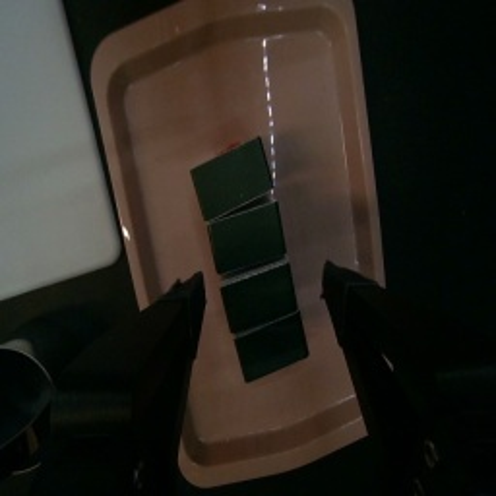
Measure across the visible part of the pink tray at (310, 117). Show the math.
Actual size ≈ 16.3 cm
Opposite edges: (127, 252), (379, 222)
Apparent size = √((379 - 127)² + (252 - 222)²) = 254 px
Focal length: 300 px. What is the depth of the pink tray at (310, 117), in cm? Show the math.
Depth = focal length × actual size / apparent size = 300 × 16.3 / 254 = 19.3 cm
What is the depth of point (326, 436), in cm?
21.7
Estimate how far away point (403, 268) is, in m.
0.216
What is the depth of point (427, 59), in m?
0.201
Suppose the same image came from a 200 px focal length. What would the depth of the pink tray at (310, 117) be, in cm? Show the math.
Depth = focal length × actual size / apparent size = 200 × 16.3 / 254 = 12.8 cm
